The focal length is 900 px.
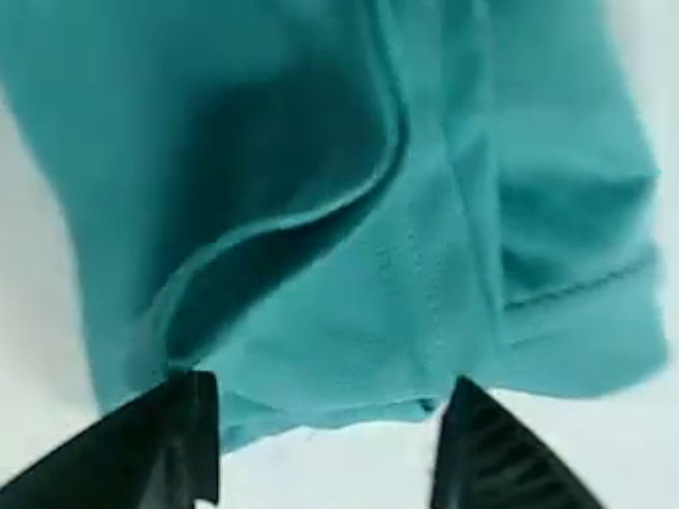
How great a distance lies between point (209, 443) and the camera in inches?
5.00

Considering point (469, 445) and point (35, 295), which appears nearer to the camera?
point (469, 445)

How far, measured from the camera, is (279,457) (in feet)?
0.714

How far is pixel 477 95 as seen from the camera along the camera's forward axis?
6.76 inches

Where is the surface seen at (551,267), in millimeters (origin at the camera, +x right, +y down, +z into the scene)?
(42, 3, 182)

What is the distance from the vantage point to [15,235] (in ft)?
0.607

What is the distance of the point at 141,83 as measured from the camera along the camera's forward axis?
172 millimetres

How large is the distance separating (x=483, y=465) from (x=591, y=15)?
9.8 cm

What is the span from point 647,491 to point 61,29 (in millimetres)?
184

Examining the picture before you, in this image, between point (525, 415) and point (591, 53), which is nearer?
point (591, 53)

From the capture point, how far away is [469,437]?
0.390 feet

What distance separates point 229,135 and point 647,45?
0.090 metres

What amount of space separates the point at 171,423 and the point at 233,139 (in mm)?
69

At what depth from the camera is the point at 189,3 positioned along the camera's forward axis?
16.7cm

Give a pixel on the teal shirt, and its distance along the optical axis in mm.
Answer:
(309, 95), 168 mm

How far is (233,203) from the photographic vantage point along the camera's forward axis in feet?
0.565

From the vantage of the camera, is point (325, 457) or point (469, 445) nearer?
point (469, 445)

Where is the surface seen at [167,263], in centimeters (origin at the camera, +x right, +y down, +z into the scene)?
(-3.5, 0.2, 17.9)
